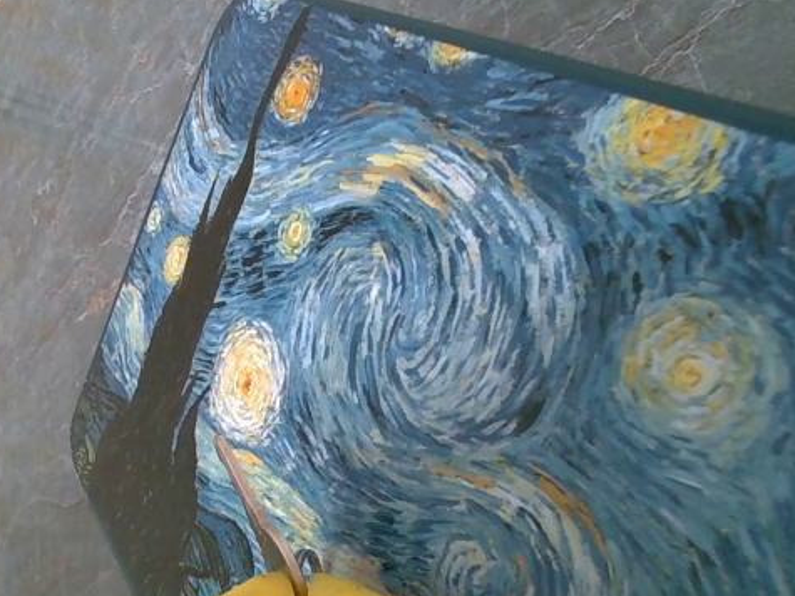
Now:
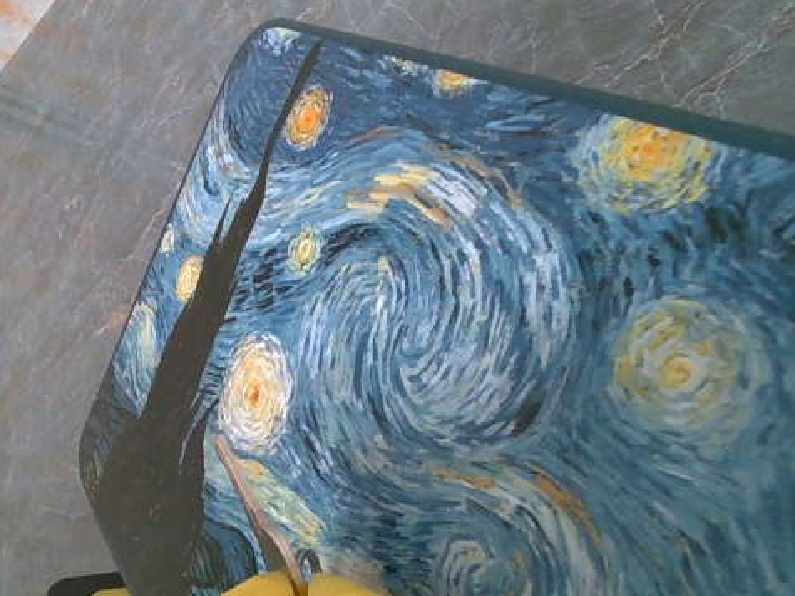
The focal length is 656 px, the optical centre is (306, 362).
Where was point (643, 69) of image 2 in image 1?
[617, 29]
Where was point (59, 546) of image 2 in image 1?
[52, 534]
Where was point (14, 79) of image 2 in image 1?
out of view
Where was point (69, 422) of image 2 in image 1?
[55, 410]
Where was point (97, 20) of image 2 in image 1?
out of view
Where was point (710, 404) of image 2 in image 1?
moved
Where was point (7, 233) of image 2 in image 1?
out of view
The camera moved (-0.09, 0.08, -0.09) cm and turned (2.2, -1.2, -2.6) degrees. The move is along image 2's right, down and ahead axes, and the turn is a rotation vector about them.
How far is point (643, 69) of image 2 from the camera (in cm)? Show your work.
In image 1: (617, 29)
Lens distortion: small
With the camera's turn undone = (617, 29) rotated by (-2.2, 1.2, 2.6) degrees = (642, 71)
Disparity in y = 71 - 69 = 2 px, too small to triangulate
Estimated depth ≈ 15.7 cm
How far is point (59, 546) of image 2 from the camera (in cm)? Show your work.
In image 1: (52, 534)
Lens distortion: small
With the camera's turn undone = (52, 534) rotated by (-2.2, 1.2, 2.6) degrees = (57, 548)
Disparity in x = 57 - 59 = -2 px, too small to triangulate
Estimated depth ≈ 36.2 cm
